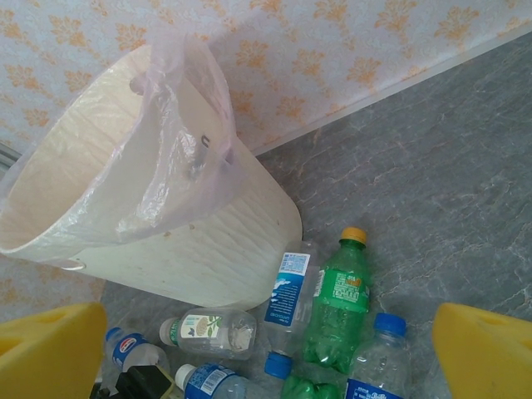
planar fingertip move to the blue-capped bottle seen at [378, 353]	4.2 inches to the right; 7.9 inches down
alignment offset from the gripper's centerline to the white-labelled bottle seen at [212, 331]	2.9 inches to the left; 10.3 inches down
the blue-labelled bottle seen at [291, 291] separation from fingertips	12.1 inches
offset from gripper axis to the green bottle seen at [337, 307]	2.8 inches to the right; 7.3 inches down
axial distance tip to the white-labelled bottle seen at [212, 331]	8.9 inches
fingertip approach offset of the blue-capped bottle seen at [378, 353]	5.8 inches
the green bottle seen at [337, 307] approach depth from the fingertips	7.5 inches
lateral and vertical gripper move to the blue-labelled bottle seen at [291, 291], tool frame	1.0 inches to the right; 7.9 inches down
